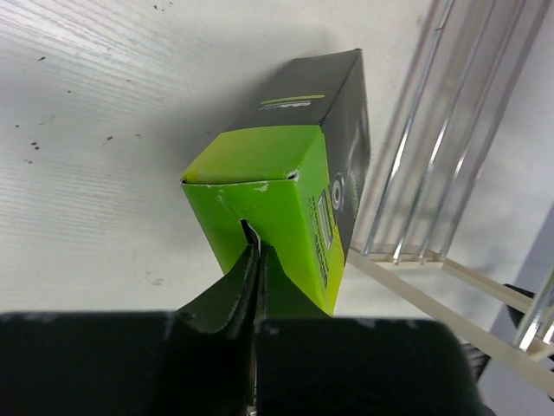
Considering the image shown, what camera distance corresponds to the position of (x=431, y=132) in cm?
41.7

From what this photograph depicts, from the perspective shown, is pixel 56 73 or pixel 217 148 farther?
pixel 56 73

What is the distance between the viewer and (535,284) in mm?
793

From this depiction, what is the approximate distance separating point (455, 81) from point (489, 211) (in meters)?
0.278

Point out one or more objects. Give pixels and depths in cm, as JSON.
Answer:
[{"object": "shelf", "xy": [433, 156], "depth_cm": 42.8}, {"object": "black-and-lime box", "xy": [286, 191], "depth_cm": 12.5}]

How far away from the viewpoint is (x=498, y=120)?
492 millimetres

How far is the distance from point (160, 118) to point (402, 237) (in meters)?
0.334

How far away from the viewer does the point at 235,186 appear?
0.421 ft

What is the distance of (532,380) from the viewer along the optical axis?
242mm

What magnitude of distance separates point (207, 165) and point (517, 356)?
0.270 meters

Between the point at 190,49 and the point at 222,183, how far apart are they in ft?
0.508

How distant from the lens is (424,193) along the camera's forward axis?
456 millimetres

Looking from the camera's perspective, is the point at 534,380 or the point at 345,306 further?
the point at 345,306

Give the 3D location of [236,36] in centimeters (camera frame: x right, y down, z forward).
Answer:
(-2.9, -13.0, 25.2)

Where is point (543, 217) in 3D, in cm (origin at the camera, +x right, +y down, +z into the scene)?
(58.2, 1.3, 73.0)

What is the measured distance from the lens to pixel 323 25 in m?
0.287

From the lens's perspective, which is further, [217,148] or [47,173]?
[47,173]

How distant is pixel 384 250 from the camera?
17.66 inches
